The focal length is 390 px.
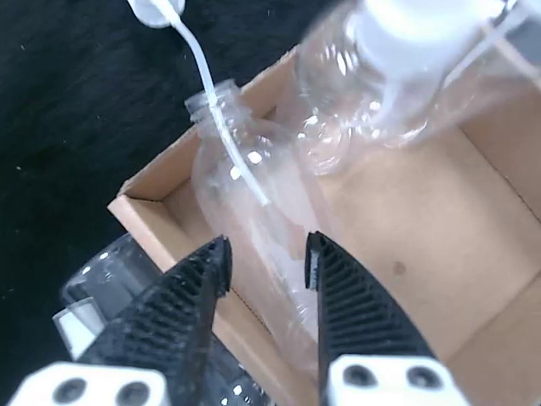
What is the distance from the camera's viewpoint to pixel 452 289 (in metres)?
0.191

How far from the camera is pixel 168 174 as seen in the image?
162mm

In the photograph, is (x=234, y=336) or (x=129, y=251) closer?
(x=234, y=336)

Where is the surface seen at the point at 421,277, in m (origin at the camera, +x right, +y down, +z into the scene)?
(0.074, 0.036, 0.191)

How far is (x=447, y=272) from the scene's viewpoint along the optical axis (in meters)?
0.192

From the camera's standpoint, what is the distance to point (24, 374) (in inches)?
6.97

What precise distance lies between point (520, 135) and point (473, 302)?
8.1 centimetres

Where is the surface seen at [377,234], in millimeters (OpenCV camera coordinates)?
(52, 15, 190)

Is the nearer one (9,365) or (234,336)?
(234,336)

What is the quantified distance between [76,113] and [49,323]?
0.327 ft

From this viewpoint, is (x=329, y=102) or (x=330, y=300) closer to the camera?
(x=330, y=300)

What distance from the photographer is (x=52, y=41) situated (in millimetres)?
188

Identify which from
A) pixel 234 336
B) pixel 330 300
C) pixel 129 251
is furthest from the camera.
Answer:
pixel 129 251

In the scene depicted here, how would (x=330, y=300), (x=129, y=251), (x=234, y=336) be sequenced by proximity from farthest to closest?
(x=129, y=251) → (x=234, y=336) → (x=330, y=300)

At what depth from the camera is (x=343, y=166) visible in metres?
0.191

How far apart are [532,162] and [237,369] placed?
0.162 metres

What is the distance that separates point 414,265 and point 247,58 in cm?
13.3

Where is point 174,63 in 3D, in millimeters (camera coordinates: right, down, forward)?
(-48, -69, 191)

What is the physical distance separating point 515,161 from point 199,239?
6.01 inches

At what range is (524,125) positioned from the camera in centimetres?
16.4

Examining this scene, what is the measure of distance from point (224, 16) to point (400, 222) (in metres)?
0.136

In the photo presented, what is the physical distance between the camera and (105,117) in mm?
187

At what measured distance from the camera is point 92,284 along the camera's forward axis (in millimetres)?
174
